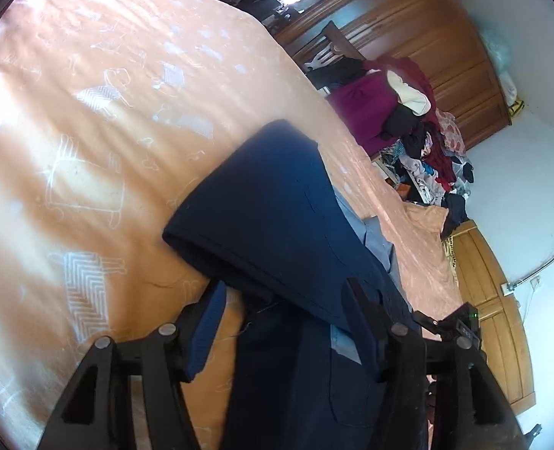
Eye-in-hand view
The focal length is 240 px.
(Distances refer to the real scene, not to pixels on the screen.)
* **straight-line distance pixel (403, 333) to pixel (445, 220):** 1752 mm
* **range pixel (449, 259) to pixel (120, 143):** 1749 mm
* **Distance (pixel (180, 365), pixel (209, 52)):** 373 mm
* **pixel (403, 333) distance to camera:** 71 mm
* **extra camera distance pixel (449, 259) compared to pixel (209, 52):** 1007 mm
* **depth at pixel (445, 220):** 1373 mm
